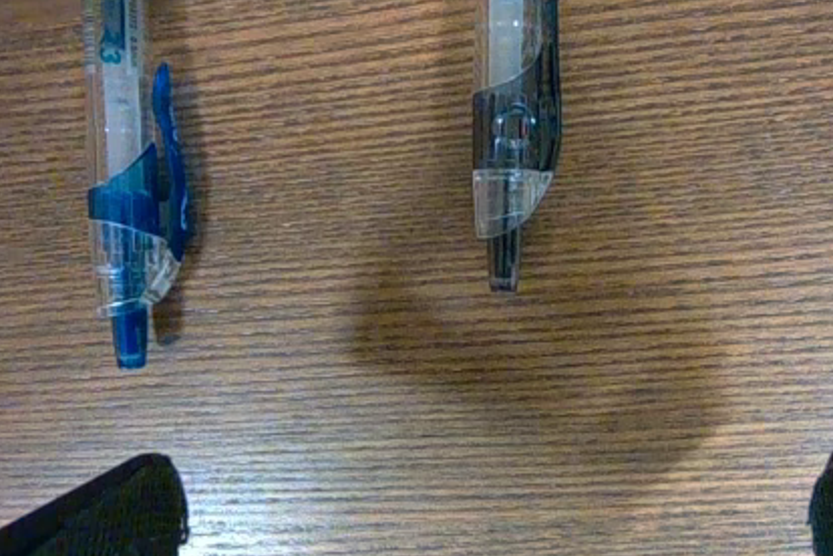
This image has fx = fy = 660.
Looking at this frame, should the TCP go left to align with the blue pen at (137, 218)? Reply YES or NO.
YES
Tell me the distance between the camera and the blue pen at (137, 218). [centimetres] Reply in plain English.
Approximately 12cm.
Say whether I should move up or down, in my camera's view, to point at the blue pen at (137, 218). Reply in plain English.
The gripper should go up.
